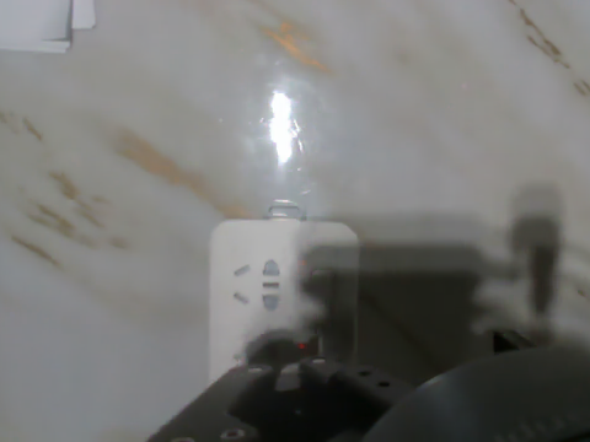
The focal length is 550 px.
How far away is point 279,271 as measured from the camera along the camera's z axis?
0.273 meters

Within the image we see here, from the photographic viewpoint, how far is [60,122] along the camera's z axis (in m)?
0.296

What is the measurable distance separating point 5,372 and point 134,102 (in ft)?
0.523

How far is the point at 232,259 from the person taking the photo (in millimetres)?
272

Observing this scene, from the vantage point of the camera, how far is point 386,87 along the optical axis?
0.295 m

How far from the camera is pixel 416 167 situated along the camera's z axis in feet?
0.978

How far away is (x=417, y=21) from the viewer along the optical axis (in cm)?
29.3

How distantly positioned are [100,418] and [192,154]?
15.1cm

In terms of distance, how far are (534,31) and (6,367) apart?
1.095 ft

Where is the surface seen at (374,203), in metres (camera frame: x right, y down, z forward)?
(0.043, -0.010, 0.300)

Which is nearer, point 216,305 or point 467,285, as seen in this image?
point 216,305

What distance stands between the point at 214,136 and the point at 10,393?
175 millimetres

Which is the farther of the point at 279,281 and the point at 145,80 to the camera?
the point at 145,80

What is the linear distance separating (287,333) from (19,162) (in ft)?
0.540

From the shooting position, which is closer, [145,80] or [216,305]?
[216,305]

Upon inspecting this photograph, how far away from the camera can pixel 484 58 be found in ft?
0.965

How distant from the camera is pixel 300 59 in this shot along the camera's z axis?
11.58 inches

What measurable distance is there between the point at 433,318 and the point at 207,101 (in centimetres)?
17.0

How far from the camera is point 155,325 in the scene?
0.304 metres

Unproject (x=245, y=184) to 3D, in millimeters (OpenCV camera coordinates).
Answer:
(-27, -19, 299)

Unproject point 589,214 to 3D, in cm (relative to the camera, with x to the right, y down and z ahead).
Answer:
(16.2, -0.4, 30.0)
